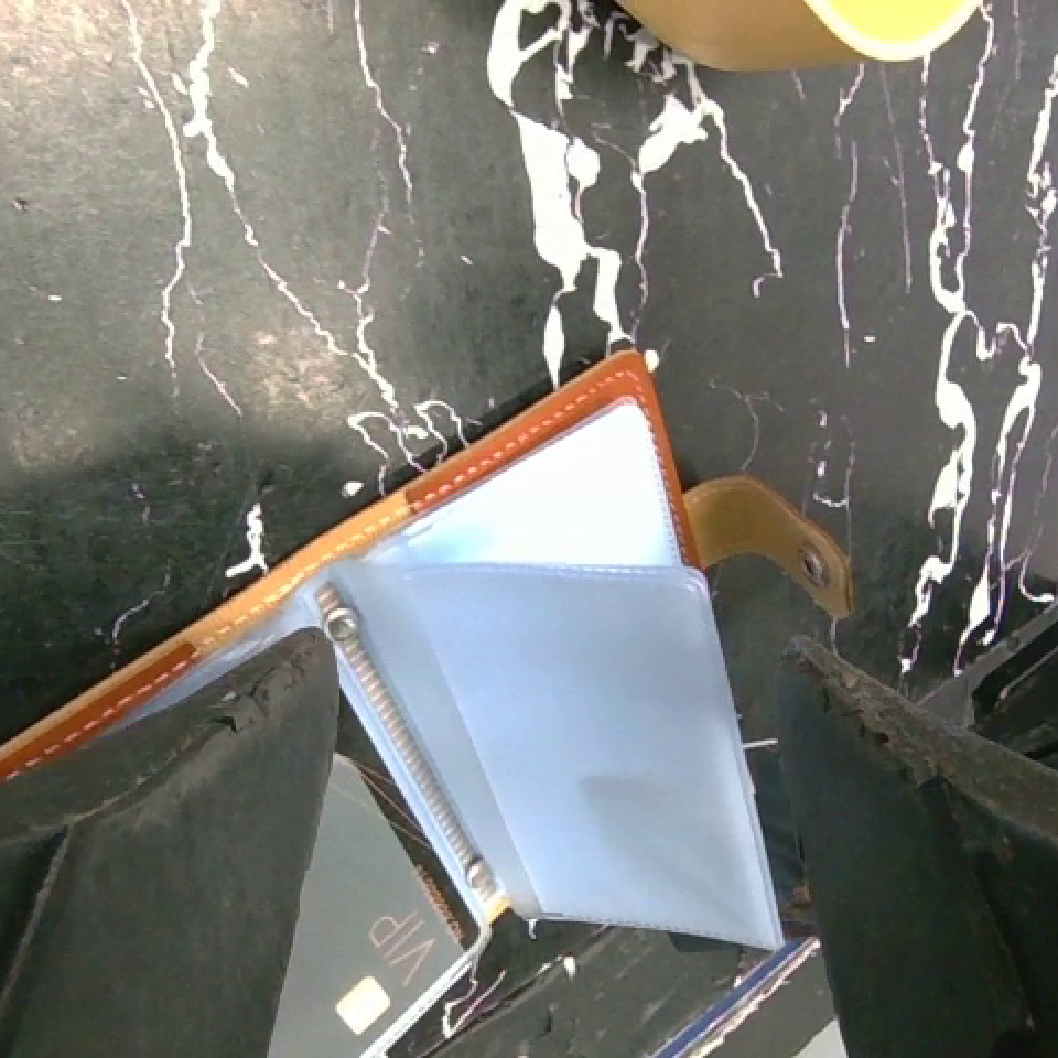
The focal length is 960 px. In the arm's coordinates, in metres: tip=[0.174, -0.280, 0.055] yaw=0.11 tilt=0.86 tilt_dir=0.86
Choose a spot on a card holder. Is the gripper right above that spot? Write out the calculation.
Card holder: at (541, 671)
Spot straight below the gripper: (470, 608)
Offset right in the image: about 0.009 m
Offset up in the image: about -0.012 m
Image right, in the arm's axes = (cos(yaw), sin(yaw)) = (cos(0.11), sin(0.11)) = (0.994, 0.110)
Image up, in the arm's axes = (-sin(yaw), cos(yaw)) = (-0.110, 0.994)
Move = offset right * image right + offset up * image up = 0.009 * (0.994, 0.110) + (-0.012) * (-0.110, 0.994) = (0.010, -0.011) m
Goal = tip + move = (0.174, -0.280) + (0.010, -0.011) = (0.184, -0.291) m
Length of the move = sqrt(0.010^2 + (-0.011)^2) = 0.015 m
Lined up (within 0.02 m)? 0.015 < 0.02, so yes
